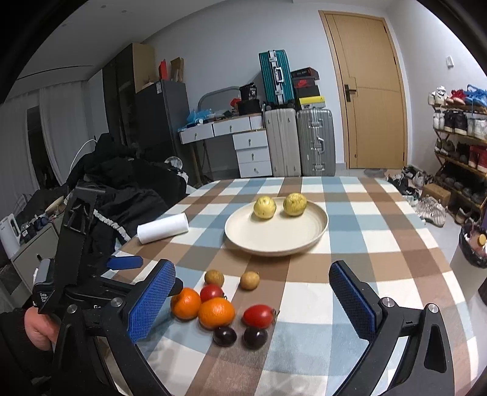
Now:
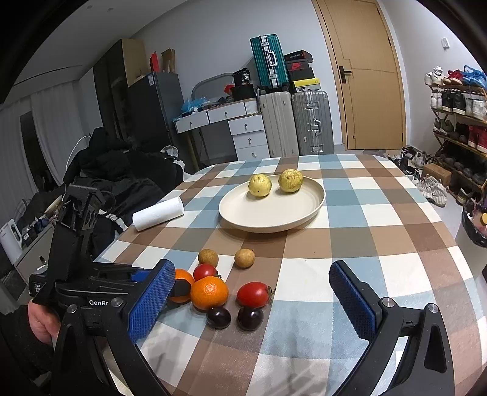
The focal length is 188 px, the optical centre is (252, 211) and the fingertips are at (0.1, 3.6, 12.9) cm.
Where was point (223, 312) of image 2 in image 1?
[229, 332]
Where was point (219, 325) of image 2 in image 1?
[225, 343]
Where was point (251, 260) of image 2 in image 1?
[256, 283]
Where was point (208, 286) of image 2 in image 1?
[216, 307]
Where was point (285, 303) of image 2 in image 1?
[288, 324]
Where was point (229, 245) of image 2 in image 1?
[234, 266]
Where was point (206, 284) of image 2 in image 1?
[215, 306]
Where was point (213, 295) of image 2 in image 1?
[221, 316]
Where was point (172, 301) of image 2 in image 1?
[178, 317]
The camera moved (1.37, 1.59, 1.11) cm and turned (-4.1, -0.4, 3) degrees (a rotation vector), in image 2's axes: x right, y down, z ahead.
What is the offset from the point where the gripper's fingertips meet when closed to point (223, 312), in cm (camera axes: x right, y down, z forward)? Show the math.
In image 1: (229, 332)
Lens distortion: too large to triangulate
Estimated depth ~ 16.7 cm
Right of the camera ~ -2.9 cm
Down from the camera ~ 10.2 cm
From the fingertips = (right, down, depth) - fingertips = (-2.9, 10.2, 16.7) - (0.1, 3.6, 12.9) = (-3.0, 6.6, 3.8) cm
Between the fingers? no
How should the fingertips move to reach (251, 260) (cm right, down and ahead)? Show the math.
In image 1: (256, 283)
Lens distortion: small
Corrected for the turn = (256, 283) rotated by (4.1, 0.4, -3) degrees = (261, 268)
Shift in x = 261 - 251 = 10 px
Pixels from centre = 261 - 252 = 9 px
Depth = (focal length * move right - pixels from centre * move ahead) / shift = (188 * 1.37 - 9 * 1.11) / 10 = (257.56 - 9.99) / 10 = 247.57 / 10 = 24.8 cm
Right of the camera ~ -0.2 cm
Down from the camera ~ 6.7 cm
From the fingertips = (right, down, depth) - fingertips = (-0.2, 6.7, 24.8) - (0.1, 3.6, 12.9) = (-0.3, 3.1, 11.9) cm
Between the fingers? no
